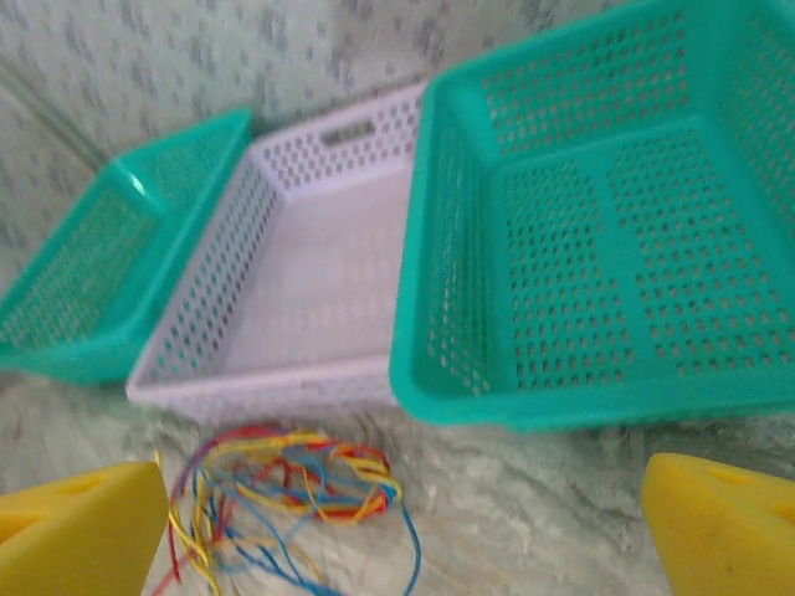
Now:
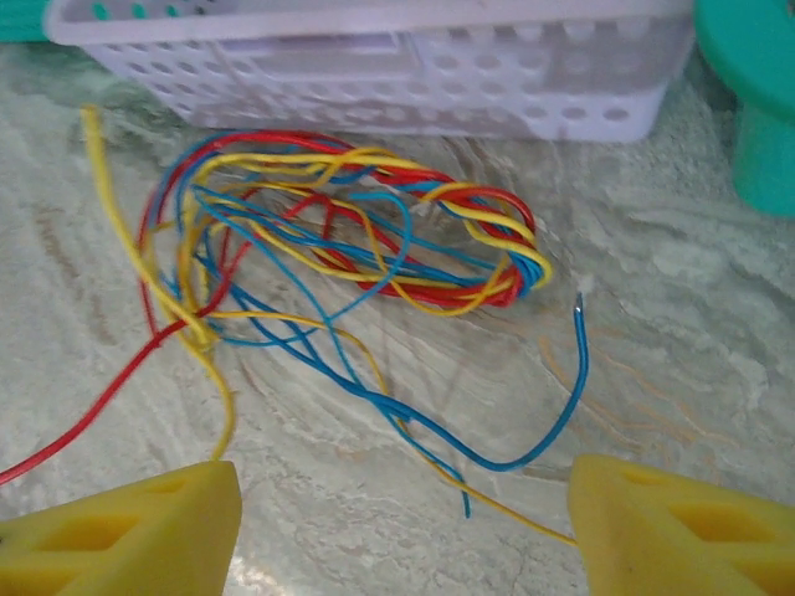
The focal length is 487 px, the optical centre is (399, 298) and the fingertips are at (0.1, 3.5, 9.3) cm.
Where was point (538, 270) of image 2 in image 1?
[393, 489]
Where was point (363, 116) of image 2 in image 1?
[301, 410]
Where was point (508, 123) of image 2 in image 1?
[379, 402]
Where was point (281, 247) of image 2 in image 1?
[256, 499]
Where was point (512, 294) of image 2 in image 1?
[383, 506]
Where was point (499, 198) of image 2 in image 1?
[367, 450]
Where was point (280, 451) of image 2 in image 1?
out of view
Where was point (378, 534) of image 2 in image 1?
out of view
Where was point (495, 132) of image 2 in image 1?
[376, 406]
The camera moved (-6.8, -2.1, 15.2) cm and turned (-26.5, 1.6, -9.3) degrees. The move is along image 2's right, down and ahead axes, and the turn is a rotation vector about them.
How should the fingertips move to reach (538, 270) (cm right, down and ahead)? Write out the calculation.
In image 1: (393, 489)
Lens distortion: small
Without the rotation = (393, 489) rotated by (26.5, -1.6, 9.3) degrees = (369, 251)
Disparity in x = 369 - 538 = -169 px
Pixels from centre = 369 - 399 = -30 px
Depth = (focal length * move right - pixels from centre * move ahead) / disparity = (487 * (-6.8) - (-30) * 15.2) / (-169) = (-3311.6 - (-456)) / (-169) = -2855.6 / (-169) = 16.9 cm
Right of the camera = (x - centre x) * depth / focal length = (538 - 399) * 16.9 / 487 = 4.8 cm
Down from the camera = (y - centre y) * depth / focal length = (270 - 298) * 16.9 / 487 = -1.0 cm
From the fingertips = (right, down, depth) - fingertips = (4.8, -1.0, 16.9) - (0.1, 3.5, 9.3) = (4.7, -4.5, 7.6) cm
Is that point where the fingertips would close? no
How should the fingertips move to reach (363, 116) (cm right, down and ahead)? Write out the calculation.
In image 1: (301, 410)
Lens distortion: small
Without the rotation = (301, 410) rotated by (26.5, -1.6, 9.3) degrees = (287, 163)
Disparity in x = 287 - 363 = -76 px
Pixels from centre = 287 - 399 = -112 px
Depth = (focal length * move right - pixels from centre * move ahead) / disparity = (487 * (-6.8) - (-112) * 15.2) / (-76) = (-3311.6 - (-1702.4)) / (-76) = -1609.2 / (-76) = 21.2 cm
Right of the camera = (x - centre x) * depth / focal length = (363 - 399) * 21.2 / 487 = -1.6 cm
Down from the camera = (y - centre y) * depth / focal length = (116 - 298) * 21.2 / 487 = -7.9 cm
From the fingertips = (right, down, depth) - fingertips = (-1.6, -7.9, 21.2) - (0.1, 3.5, 9.3) = (-1.7, -11.4, 11.9) cm
Is that point where the fingertips would close? no
